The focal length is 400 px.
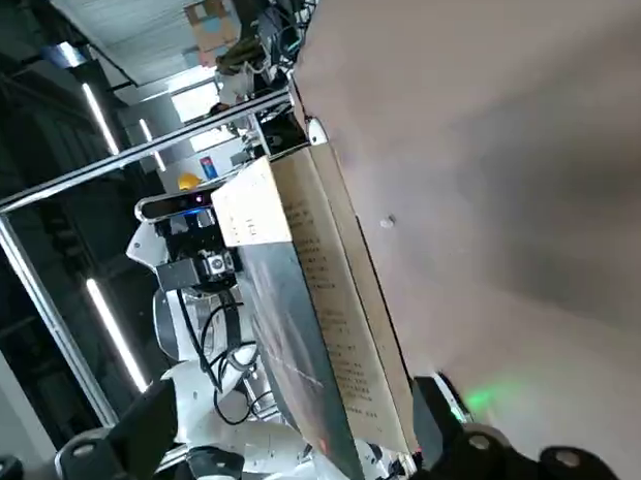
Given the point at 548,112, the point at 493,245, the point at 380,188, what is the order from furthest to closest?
1. the point at 380,188
2. the point at 493,245
3. the point at 548,112

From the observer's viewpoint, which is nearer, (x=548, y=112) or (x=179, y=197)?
(x=548, y=112)

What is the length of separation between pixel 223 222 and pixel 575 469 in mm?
296

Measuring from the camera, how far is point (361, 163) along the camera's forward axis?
1001mm

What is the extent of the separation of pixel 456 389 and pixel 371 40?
813 mm

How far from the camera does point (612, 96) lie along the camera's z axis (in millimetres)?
293

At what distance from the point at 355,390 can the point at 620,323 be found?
0.28 meters

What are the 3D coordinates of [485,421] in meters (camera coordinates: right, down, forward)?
(0.363, 0.401, 0.877)

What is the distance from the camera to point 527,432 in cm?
68.0

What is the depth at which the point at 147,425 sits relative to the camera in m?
0.12

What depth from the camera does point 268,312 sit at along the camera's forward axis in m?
0.30

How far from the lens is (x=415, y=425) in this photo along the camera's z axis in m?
0.13

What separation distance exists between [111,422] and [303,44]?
1.57 metres

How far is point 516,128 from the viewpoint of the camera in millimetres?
406

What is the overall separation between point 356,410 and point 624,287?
10.59 inches

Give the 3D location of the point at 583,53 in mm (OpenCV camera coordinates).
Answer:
(200, -142, 301)

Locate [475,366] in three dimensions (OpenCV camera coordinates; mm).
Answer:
(311, 256, 802)

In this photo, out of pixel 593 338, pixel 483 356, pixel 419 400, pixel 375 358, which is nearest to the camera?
pixel 419 400

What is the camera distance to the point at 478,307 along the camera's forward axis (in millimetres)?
671

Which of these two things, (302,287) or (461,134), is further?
(461,134)

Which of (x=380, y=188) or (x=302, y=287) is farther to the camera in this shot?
(x=380, y=188)

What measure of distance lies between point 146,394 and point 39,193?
1581 millimetres

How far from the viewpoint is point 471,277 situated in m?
0.65
